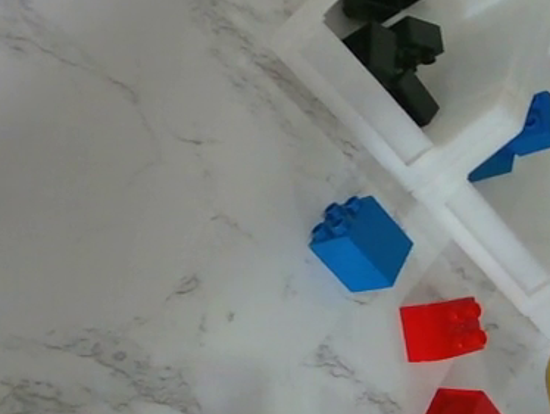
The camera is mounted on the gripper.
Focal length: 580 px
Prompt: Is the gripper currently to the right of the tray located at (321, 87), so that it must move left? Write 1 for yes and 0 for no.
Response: 0

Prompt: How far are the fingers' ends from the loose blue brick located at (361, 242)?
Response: 205mm

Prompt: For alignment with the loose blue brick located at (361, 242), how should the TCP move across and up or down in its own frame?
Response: right: 51mm; down: 103mm

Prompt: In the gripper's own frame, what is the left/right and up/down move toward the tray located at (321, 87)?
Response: right: 32mm; down: 40mm

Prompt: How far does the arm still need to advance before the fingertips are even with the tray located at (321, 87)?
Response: 221mm

